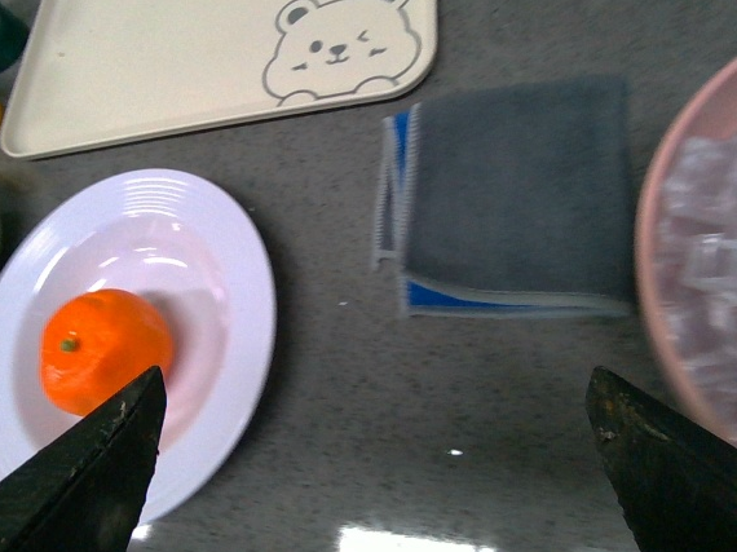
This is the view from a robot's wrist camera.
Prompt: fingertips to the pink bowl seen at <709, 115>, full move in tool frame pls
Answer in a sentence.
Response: Measured from the fingertips in the end effector's frame, the pink bowl seen at <709, 115> lies 12.9 cm to the right, 2.5 cm up and 10.9 cm forward.

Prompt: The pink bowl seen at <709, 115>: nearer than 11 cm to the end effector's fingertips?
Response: no

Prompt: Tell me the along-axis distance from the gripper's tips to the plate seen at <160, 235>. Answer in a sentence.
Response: The along-axis distance from the fingertips to the plate seen at <160, 235> works out to 23.4 cm.

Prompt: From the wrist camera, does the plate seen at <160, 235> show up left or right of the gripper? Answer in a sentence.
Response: Relative to my fingers, the plate seen at <160, 235> is on my left.

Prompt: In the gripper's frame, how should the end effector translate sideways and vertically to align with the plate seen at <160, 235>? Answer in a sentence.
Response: The alignment correction needed for the plate seen at <160, 235> in the gripper's own frame is 11.9 cm to the left and 8.7 cm down.

